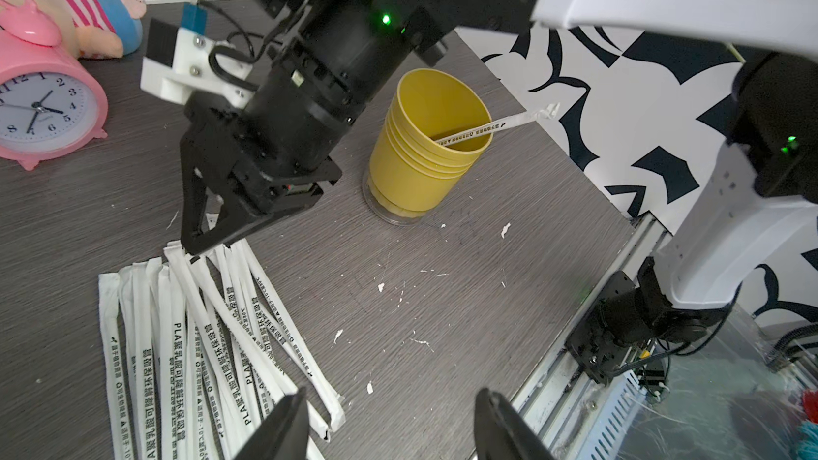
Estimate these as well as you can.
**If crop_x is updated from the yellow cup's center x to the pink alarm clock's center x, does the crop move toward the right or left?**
left

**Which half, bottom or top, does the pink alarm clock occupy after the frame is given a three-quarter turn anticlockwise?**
top

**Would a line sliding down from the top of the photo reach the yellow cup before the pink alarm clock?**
no

